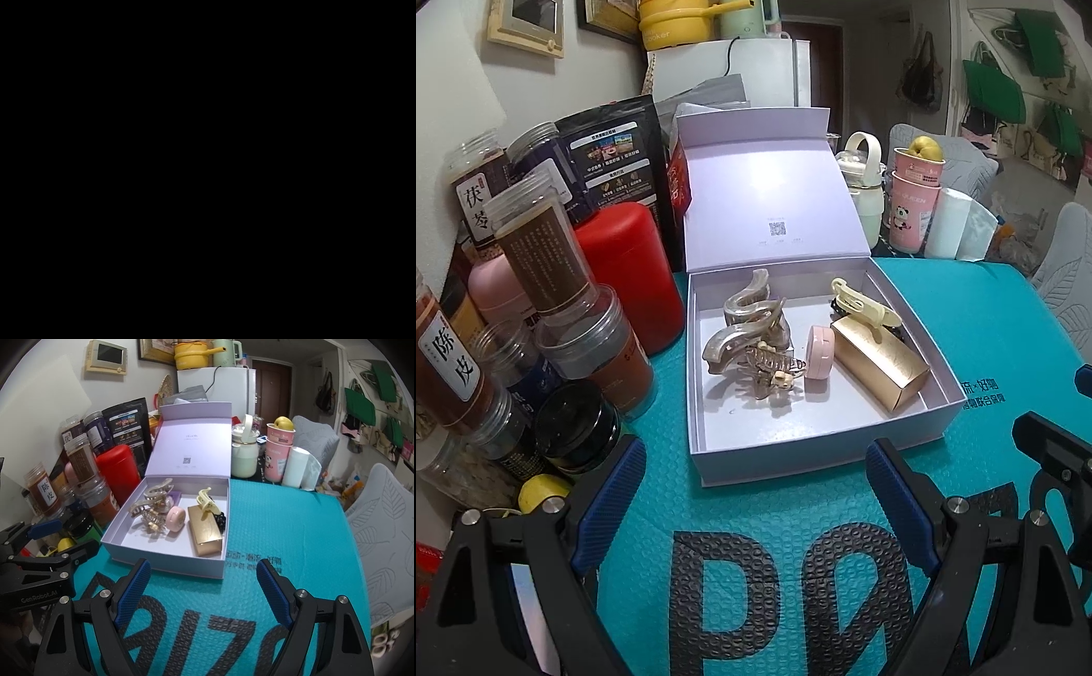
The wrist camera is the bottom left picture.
Prompt: Would you say the gold rectangular case seen at (205, 531) sits under 11 centimeters away from the camera? (yes/no)
Response: No.

Prompt: If I'm looking through this camera, how far away is the round pink compact seen at (176, 518)?
Response: 29.3 centimeters.

Prompt: Checking: how far is the gold rectangular case seen at (205, 531) from the spot at pixel (204, 530)?
Response: 0.4 centimeters.

Prompt: Tell me how far into the scene the spot at pixel (122, 463) sits, measured from the camera.
Response: 32.7 centimeters.

Prompt: Let me know the depth of the spot at pixel (306, 598).
Response: 6.0 centimeters.

Prompt: Is it the spot at pixel (204, 530) or the spot at pixel (135, 455) that's closer to the camera?
Response: The spot at pixel (204, 530).

Prompt: Say the depth of the spot at pixel (277, 562).
Response: 26.1 centimeters.

Prompt: Camera distance of the spot at pixel (208, 421)?
Response: 42.2 centimeters.

